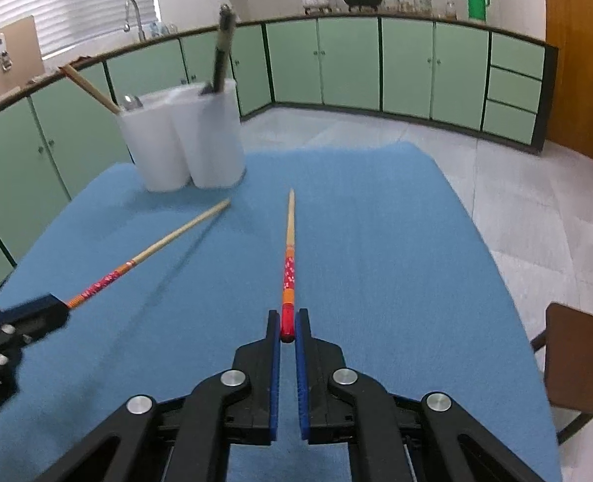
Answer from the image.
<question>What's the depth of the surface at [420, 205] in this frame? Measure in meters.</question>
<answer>0.31 meters, roughly.</answer>
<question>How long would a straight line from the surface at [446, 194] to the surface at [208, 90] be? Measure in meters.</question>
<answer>0.29 meters</answer>
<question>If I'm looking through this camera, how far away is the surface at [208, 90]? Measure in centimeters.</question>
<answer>The camera is 29 centimeters from the surface at [208, 90].</answer>
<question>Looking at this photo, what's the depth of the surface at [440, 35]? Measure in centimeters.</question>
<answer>Depth: 141 centimeters.</answer>
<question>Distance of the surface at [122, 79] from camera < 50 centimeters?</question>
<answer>No.</answer>
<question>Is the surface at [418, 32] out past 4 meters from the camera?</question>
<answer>No.</answer>
